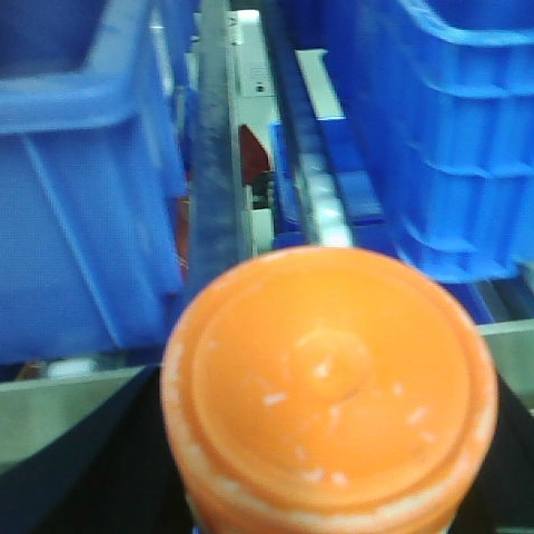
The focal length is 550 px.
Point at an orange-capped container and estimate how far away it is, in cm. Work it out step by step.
Position in the image: (329, 377)
Edges: (162, 389), (496, 389)
Apparent size = 496 − 162 = 334 px
Actual size ≈ 4.9 cm
Depth = focal length × actual size ÷ apparent size = 550 × 4.9 ÷ 334 = 8.1 cm
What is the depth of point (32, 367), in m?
0.324
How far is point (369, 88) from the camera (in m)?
0.431
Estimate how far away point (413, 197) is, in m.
0.353
